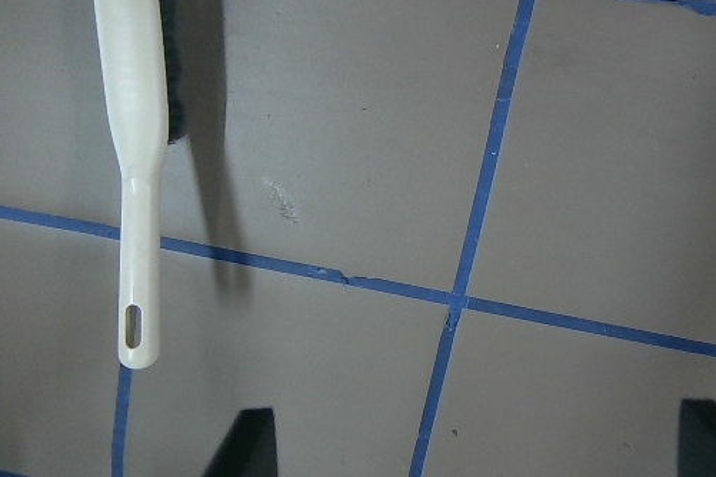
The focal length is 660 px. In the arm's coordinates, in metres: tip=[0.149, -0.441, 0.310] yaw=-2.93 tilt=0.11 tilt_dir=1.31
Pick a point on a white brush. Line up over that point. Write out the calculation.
White brush: pixel (132, 80)
Where the gripper would land: (463, 167)
Gap right in the picture: about -0.203 m
Gap up in the picture: about 0.068 m
Picture right, in the arm's axes = (cos(yaw), sin(yaw)) = (cos(-2.93), sin(-2.93)) = (-0.978, -0.210)
Picture up, in the arm's axes = (-sin(yaw), cos(yaw)) = (0.210, -0.978)
Move = gap right * picture right + gap up * picture up = -0.203 * (-0.978, -0.210) + 0.068 * (0.210, -0.978) = (0.213, -0.024) m
Target = tip + move = (0.149, -0.441) + (0.213, -0.024) = (0.362, -0.465) m
Length of the move = sqrt(0.213^2 + (-0.024)^2) = 0.214 m
Lined up before moving (within 0.02 m)? 0.214 >= 0.02, so no
